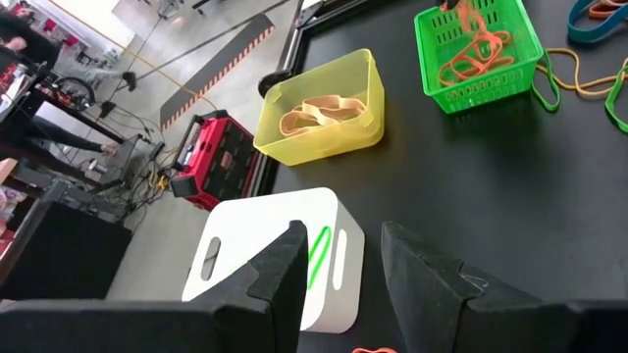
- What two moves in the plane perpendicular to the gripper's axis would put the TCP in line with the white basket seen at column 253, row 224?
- Left: 9.5 centimetres, down: 14.5 centimetres.
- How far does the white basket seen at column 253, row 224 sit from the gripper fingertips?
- About 33.0 centimetres.
